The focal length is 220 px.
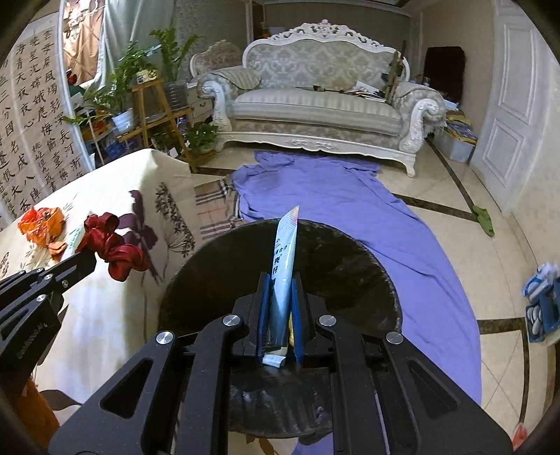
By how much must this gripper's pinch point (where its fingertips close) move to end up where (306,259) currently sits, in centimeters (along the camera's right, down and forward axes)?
(3.8, 1.4, 19.5)

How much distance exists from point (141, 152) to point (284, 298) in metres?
0.43

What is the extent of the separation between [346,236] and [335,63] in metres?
1.98

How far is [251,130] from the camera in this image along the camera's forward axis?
155.1 cm

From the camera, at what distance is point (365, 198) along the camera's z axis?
120.6 centimetres

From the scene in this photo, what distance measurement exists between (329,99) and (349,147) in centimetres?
37.4

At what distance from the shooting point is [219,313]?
290 millimetres

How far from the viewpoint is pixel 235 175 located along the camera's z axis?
1.41 m

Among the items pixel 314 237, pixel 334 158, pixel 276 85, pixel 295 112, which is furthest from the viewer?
pixel 276 85

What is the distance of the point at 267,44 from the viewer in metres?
1.60

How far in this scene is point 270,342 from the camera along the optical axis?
97 mm

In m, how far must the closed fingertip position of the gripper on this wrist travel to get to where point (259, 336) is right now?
0.06

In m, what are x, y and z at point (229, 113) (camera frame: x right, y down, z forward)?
(-0.401, -0.878, 1.485)

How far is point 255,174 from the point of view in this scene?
1414 mm

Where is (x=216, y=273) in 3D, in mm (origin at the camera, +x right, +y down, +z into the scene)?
(-90, 66, 287)

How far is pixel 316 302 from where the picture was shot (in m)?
0.09

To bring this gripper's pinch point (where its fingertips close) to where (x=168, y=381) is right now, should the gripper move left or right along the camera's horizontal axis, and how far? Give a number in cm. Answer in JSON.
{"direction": "left", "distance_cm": 3.7}

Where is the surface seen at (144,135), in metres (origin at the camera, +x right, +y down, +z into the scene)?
(-0.861, -0.572, 1.080)

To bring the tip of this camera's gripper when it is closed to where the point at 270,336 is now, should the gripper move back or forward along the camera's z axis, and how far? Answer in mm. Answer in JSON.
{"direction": "back", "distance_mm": 31}

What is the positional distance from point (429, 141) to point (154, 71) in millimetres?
2877

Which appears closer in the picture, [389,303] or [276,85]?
[389,303]

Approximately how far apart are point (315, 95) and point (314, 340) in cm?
157.8

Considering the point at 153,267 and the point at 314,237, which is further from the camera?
the point at 314,237

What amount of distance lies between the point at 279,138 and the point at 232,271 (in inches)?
56.15

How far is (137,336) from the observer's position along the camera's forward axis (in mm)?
136

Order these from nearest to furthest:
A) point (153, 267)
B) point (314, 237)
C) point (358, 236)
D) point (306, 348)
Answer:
point (306, 348)
point (153, 267)
point (314, 237)
point (358, 236)

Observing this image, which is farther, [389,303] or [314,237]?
[314,237]
